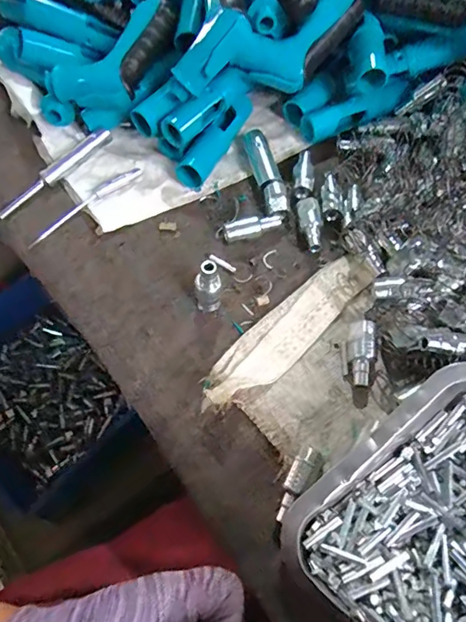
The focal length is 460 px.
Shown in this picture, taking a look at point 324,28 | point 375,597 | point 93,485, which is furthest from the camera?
point 93,485

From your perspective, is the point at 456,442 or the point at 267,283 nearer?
the point at 456,442

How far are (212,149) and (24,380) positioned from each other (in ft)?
2.40

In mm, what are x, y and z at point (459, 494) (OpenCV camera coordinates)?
(143, 116, 289)

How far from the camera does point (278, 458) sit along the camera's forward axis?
32.5 cm

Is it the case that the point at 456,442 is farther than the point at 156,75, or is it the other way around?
the point at 156,75

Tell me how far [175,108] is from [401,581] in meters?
0.42

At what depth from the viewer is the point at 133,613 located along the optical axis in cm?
21.6

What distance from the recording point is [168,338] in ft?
1.25

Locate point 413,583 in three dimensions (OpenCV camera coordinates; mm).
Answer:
(108, 163, 273)

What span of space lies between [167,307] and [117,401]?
616 mm

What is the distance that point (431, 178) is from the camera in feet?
1.33

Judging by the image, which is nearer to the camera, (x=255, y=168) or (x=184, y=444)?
(x=184, y=444)

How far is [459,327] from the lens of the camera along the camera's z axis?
1.162 feet

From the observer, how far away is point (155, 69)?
1.510 ft

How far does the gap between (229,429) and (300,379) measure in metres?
0.07

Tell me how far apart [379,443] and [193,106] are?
13.22 inches

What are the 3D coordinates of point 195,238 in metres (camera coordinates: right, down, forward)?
(-0.034, -0.067, 0.423)

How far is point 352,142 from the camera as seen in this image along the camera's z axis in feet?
1.47

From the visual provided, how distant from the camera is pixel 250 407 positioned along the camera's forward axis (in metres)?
0.34

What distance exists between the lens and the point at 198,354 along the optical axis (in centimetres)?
37.2

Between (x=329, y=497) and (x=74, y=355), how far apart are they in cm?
81.3

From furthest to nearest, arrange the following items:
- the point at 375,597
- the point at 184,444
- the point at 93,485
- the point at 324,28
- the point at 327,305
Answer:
the point at 93,485, the point at 324,28, the point at 327,305, the point at 184,444, the point at 375,597
